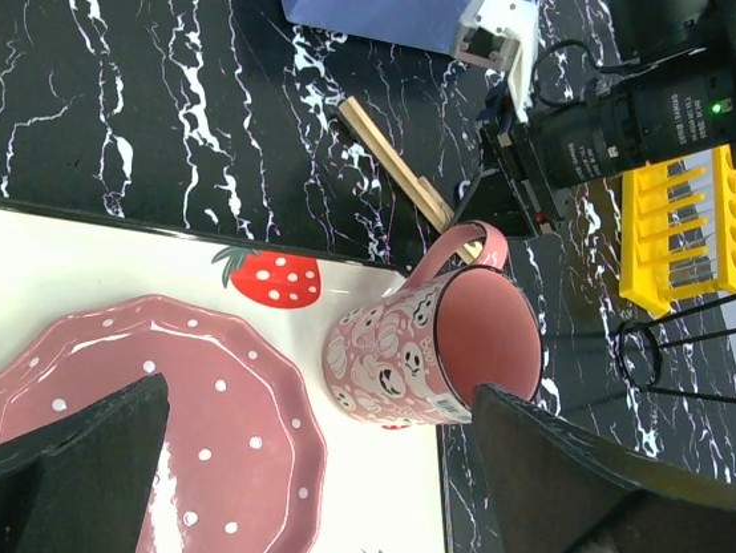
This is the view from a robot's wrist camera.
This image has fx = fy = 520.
Query: In image coordinates, is the end effector's position left of the pink plate seen at (215, 431)?
Result: No.
Query: Considering only the vertical axis of the image, is the strawberry tray seen at (101, 253) down or up from the pink plate seen at (215, 431)?
Result: Up.
Query: Would a 3 centimetres advance of the gripper leave its fingertips short of the spot where they're even with the pink plate seen at (215, 431)?
Result: Yes.
Query: Horizontally in the photo, is the path from the strawberry tray seen at (101, 253) to the pink plate seen at (215, 431) to the right or to the left?
Result: Right.
